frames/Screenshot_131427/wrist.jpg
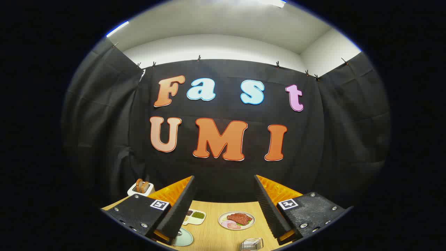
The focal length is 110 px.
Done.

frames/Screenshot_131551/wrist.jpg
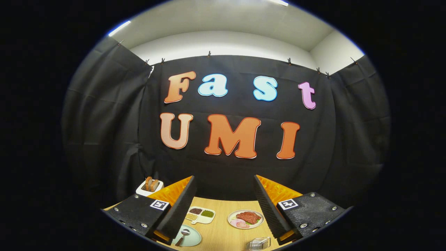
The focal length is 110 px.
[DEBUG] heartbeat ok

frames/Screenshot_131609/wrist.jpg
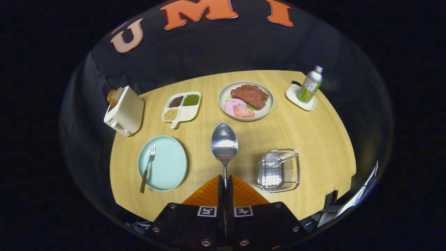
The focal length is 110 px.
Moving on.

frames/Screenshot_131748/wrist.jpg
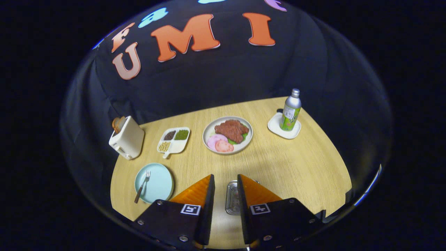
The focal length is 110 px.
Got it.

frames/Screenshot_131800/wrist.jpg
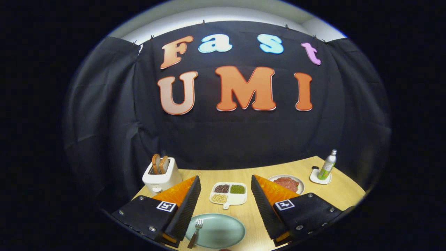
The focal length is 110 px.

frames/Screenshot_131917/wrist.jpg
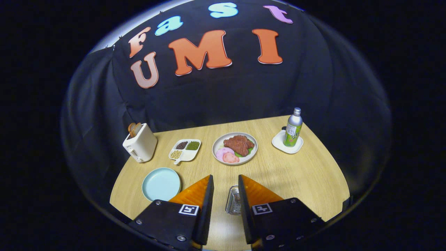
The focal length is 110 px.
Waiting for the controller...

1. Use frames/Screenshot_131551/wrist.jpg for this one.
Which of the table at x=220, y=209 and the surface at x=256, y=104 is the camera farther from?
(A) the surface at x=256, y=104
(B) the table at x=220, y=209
(A) the surface at x=256, y=104
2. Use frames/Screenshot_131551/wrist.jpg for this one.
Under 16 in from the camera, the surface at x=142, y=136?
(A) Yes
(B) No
(B) No
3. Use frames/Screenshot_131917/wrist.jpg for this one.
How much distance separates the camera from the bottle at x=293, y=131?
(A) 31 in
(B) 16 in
(B) 16 in
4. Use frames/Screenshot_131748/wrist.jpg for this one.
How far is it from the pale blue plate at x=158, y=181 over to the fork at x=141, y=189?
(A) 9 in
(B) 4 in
(B) 4 in
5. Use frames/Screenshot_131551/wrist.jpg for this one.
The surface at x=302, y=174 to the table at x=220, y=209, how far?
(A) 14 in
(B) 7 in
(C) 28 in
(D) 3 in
(C) 28 in
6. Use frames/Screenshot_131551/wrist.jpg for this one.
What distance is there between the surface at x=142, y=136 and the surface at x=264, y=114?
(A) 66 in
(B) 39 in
(B) 39 in
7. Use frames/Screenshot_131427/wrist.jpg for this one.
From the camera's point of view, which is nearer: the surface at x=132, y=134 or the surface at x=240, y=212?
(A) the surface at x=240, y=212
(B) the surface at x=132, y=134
(A) the surface at x=240, y=212
